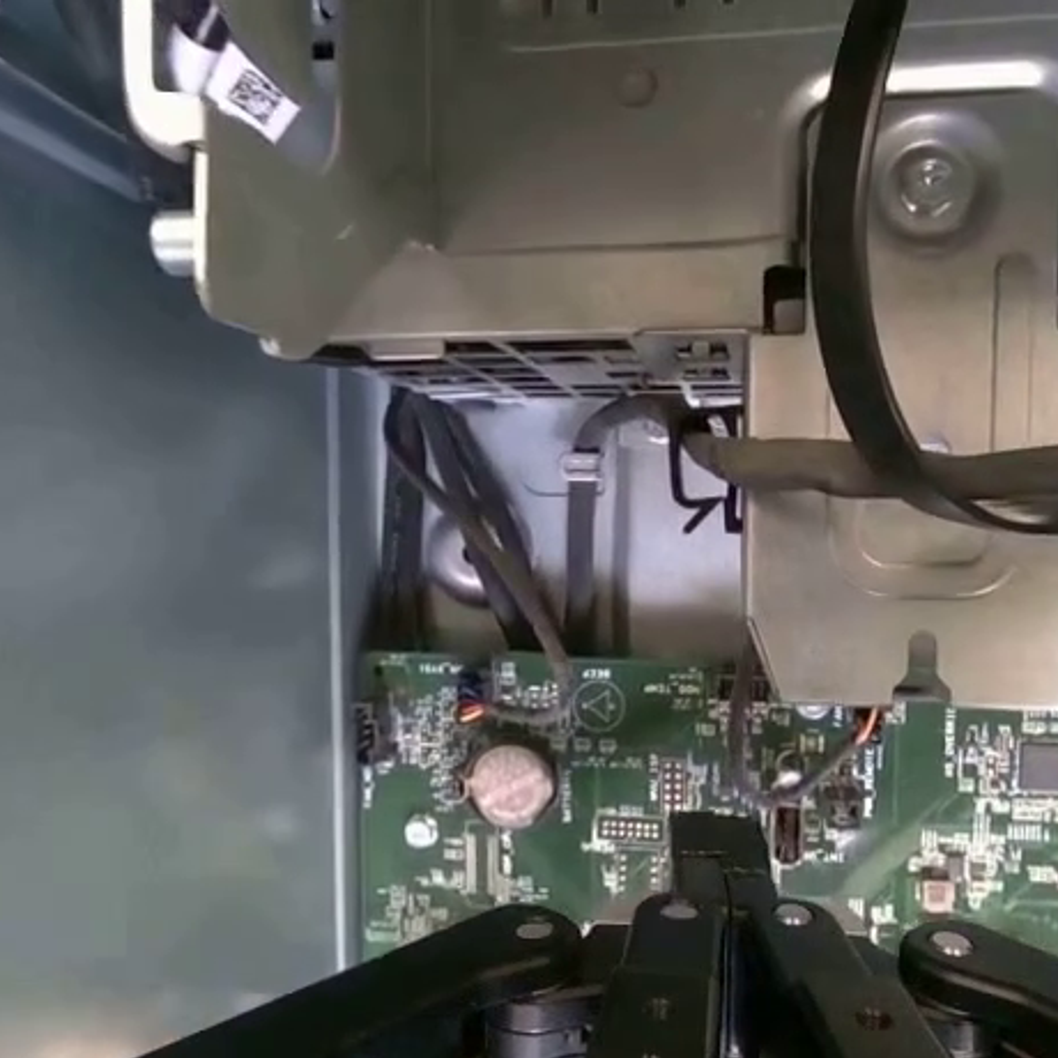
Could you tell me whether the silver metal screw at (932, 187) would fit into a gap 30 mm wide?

Yes

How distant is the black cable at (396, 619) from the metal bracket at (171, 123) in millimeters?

167

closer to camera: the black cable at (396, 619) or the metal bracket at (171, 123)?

metal bracket

